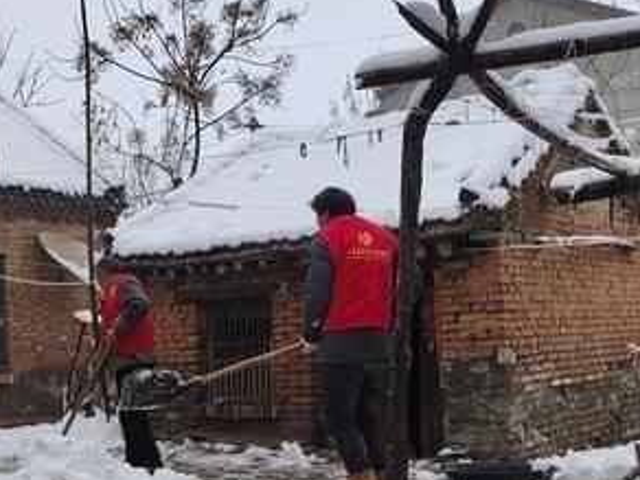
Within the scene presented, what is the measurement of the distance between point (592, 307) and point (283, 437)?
3876mm

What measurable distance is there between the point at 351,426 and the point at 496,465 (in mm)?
2128

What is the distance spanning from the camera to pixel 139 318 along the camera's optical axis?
7.89 metres

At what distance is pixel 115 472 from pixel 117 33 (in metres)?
17.2

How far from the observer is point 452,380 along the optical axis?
34.3 feet

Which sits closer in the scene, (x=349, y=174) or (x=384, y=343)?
(x=384, y=343)

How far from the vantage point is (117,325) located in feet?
25.7

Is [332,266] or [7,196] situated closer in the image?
[332,266]

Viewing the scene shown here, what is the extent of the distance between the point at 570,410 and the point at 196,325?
430cm

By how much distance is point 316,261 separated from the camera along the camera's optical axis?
6078 mm

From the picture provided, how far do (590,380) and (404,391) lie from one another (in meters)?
7.40

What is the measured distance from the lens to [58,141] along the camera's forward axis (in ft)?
61.4

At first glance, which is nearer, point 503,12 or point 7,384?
point 7,384

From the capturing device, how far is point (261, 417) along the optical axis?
11767 mm

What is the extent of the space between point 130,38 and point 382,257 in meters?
18.0

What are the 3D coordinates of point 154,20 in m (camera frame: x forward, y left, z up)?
(23.17, 3.61, 4.77)

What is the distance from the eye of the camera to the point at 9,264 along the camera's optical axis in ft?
52.3

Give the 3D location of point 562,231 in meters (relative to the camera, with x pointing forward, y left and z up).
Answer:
(12.09, -2.69, 0.09)

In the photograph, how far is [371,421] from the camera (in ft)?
20.6

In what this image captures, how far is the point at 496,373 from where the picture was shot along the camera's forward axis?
10.3m

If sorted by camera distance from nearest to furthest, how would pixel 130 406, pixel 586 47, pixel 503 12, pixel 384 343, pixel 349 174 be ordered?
1. pixel 586 47
2. pixel 384 343
3. pixel 130 406
4. pixel 349 174
5. pixel 503 12

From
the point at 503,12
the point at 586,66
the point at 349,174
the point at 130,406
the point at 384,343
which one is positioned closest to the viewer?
the point at 384,343

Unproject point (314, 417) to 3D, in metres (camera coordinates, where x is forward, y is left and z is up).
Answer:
(11.30, 0.06, -1.89)
